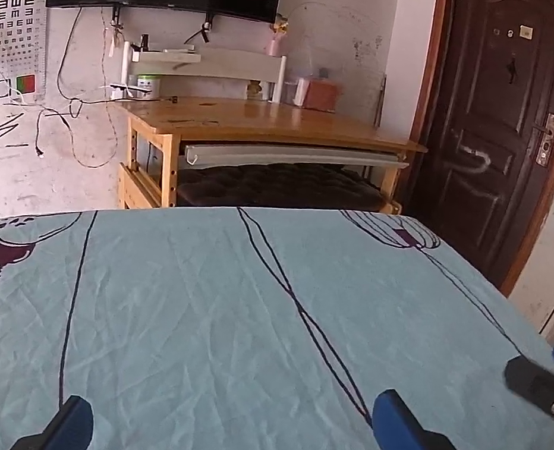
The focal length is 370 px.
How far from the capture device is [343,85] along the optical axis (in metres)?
1.938

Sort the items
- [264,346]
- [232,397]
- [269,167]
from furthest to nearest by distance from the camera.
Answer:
[269,167]
[264,346]
[232,397]

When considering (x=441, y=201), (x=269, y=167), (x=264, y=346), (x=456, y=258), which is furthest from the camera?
(x=441, y=201)

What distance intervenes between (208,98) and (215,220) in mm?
1254

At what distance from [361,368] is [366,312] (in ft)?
0.216

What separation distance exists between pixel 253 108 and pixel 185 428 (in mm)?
1356

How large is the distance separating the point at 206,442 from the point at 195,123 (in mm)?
875

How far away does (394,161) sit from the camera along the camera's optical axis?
56.19 inches

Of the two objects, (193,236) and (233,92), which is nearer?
(193,236)

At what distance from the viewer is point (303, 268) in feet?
1.072

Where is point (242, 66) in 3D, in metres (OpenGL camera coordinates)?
(-0.133, 0.730, -1.561)

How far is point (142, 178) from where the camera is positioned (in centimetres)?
131.7

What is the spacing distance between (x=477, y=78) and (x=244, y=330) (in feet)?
6.607

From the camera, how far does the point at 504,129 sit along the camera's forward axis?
158.3 centimetres

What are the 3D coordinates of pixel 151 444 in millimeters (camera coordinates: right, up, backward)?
(-59, -104, -144)

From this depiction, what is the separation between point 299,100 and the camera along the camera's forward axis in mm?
1699

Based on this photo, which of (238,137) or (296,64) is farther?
(296,64)

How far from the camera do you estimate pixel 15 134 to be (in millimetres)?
1140

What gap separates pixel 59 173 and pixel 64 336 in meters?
1.380

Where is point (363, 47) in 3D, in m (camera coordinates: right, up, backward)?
(0.520, 1.047, -1.919)

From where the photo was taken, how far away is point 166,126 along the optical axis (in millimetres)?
857

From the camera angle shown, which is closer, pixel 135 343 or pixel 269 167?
pixel 135 343

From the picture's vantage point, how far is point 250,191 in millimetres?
1250
